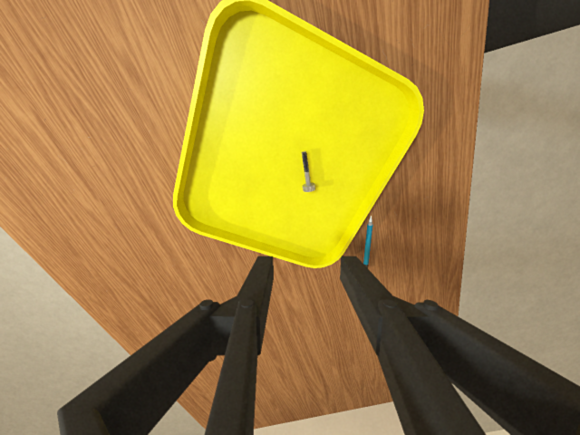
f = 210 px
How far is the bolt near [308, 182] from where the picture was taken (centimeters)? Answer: 31 centimeters.
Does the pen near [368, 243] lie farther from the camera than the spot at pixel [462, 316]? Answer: Nope.
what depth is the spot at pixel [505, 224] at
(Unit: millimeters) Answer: 1486 millimeters.
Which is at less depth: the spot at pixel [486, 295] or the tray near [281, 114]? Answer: The tray near [281, 114].
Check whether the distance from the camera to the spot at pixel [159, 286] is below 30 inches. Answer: Yep.
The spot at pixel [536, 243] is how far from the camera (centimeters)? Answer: 157 centimeters.
